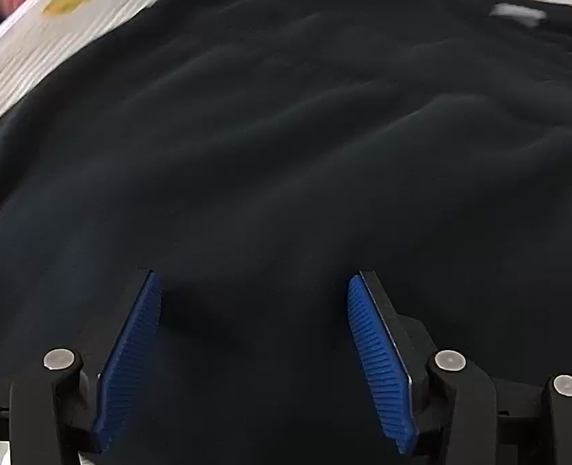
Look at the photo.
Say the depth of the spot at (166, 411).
Its depth is about 4.6 in.
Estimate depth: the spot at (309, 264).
I'd say 5.3 in.
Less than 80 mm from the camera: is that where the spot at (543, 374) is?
Nope.
